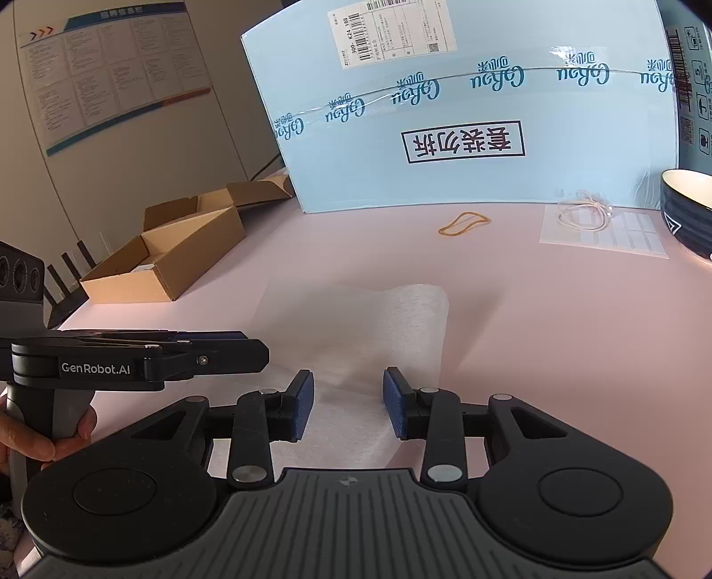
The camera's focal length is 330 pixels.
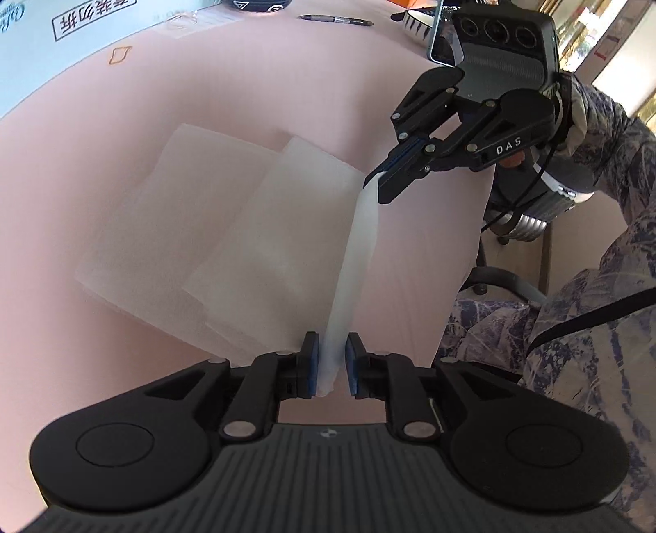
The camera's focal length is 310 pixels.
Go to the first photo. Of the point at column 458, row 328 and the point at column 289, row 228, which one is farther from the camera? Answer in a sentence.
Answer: I think the point at column 289, row 228.
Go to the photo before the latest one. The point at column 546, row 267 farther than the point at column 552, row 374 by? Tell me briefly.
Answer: 6.8 cm.
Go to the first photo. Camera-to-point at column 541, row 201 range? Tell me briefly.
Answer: Looks like 28.8 cm.
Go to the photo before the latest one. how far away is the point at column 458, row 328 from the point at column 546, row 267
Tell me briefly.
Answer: Approximately 8.7 cm.
